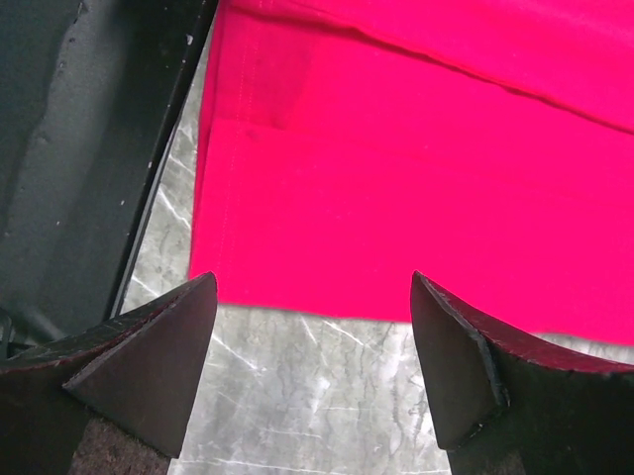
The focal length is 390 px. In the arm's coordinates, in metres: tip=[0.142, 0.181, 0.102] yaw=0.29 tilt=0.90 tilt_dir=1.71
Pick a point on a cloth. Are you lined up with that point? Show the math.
Cloth: pixel (448, 139)
Where the gripper would land if lowered vertically: (290, 266)
Offset right in the picture ≈ 0.104 m
Offset up in the picture ≈ 0.084 m
Picture right, in the arm's axes = (cos(yaw), sin(yaw)) = (cos(0.29), sin(0.29)) = (0.958, 0.286)
Picture up, in the arm's axes = (-sin(yaw), cos(yaw)) = (-0.286, 0.958)
Move = offset right × picture right + offset up × picture up = 0.104 × (0.958, 0.286) + 0.084 × (-0.286, 0.958) = (0.076, 0.110) m
Goal = tip + move = (0.142, 0.181) + (0.076, 0.110) = (0.218, 0.291) m
Distance to move = √(0.076² + 0.110²) = 0.134 m
Lined up (within 0.02 m)? 0.134 ≥ 0.02, so no
